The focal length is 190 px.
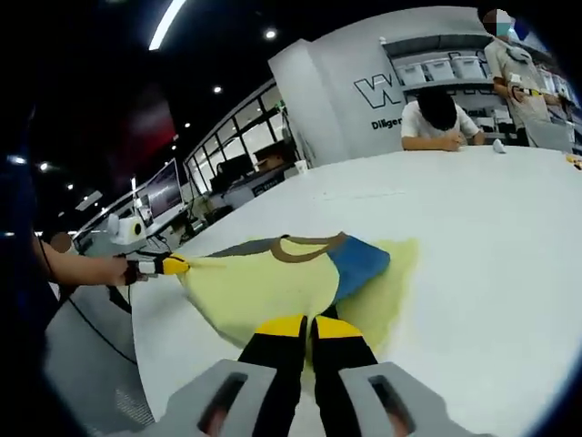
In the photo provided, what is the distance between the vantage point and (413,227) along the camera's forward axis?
30.7 cm

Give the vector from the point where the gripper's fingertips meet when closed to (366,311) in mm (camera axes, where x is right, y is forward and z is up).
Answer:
(59, 56, -36)

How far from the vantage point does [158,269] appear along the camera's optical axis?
10.41 inches

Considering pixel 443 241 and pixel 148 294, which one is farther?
pixel 148 294

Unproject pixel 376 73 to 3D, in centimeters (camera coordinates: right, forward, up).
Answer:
(97.6, 173.3, 197.2)

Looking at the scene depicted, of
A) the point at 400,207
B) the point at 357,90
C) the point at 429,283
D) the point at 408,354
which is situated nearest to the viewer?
the point at 408,354

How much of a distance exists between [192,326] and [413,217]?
1.483 ft

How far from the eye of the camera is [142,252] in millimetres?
277

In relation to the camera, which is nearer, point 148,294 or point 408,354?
point 408,354

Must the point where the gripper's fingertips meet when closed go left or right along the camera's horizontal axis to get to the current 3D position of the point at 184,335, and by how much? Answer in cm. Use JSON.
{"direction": "left", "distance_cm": 19.7}

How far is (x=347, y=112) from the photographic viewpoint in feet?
7.22

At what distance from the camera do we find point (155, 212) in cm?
79.2

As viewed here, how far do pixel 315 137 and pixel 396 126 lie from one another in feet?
3.75

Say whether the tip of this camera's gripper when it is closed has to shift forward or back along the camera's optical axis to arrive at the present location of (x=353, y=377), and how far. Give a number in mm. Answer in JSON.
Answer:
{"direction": "back", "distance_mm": 78}

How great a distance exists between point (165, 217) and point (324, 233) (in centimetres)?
80.1

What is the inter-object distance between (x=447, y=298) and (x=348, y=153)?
2594 millimetres

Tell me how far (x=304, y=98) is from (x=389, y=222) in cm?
267.0

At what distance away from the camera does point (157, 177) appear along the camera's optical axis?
76.5 centimetres

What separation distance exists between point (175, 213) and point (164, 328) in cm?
65.4

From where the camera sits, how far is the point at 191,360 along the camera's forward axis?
17.6cm

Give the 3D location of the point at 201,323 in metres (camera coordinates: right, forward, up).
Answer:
(-0.158, 0.248, -0.154)

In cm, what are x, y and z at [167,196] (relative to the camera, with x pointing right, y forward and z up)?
(-65.0, 76.5, 14.9)

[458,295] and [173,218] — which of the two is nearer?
[458,295]

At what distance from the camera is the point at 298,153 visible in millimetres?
2655

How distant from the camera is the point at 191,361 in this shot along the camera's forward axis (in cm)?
17.4

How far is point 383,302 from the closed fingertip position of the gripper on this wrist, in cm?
10.2

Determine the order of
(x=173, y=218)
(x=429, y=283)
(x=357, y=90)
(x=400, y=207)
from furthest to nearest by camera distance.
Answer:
(x=357, y=90) → (x=173, y=218) → (x=400, y=207) → (x=429, y=283)
